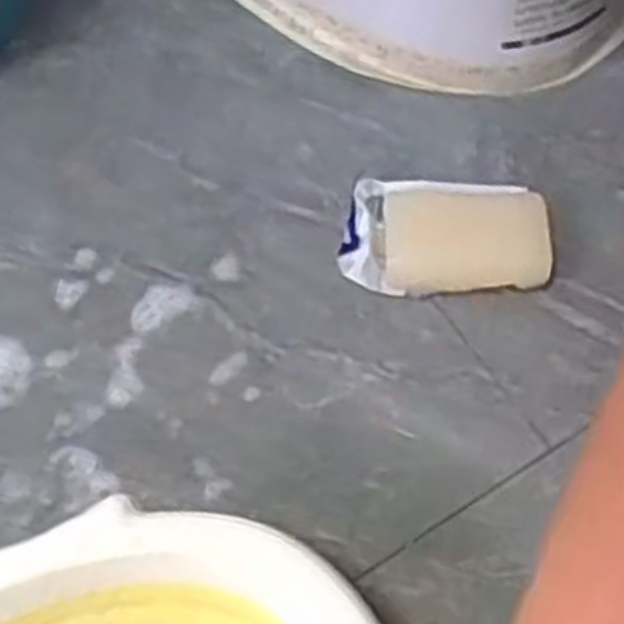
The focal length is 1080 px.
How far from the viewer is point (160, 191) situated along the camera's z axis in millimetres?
652

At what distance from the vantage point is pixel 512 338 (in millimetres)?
600

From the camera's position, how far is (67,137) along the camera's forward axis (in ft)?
2.213

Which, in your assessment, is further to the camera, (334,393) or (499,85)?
(499,85)

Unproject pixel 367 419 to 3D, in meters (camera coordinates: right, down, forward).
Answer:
(0.030, 0.057, 0.577)

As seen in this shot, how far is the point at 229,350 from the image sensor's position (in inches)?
23.64

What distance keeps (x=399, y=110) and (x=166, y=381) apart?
22.9cm

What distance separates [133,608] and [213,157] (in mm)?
286

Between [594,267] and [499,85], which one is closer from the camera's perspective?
[594,267]

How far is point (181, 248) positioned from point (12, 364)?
11.2cm

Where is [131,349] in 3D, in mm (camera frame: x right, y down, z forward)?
(-97, 20, 601)

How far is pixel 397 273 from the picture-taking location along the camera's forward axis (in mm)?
604

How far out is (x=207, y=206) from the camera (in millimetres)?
648

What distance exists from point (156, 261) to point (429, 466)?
19.6cm

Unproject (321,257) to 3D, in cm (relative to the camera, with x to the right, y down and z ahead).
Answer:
(0.6, -3.1, 63.0)

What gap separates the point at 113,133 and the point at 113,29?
8.0cm

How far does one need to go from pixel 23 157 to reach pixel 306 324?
0.206 metres

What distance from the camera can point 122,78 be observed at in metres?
0.693

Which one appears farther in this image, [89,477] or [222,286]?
[222,286]

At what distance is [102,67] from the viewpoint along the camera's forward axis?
699 millimetres

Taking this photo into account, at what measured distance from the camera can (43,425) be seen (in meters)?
0.582
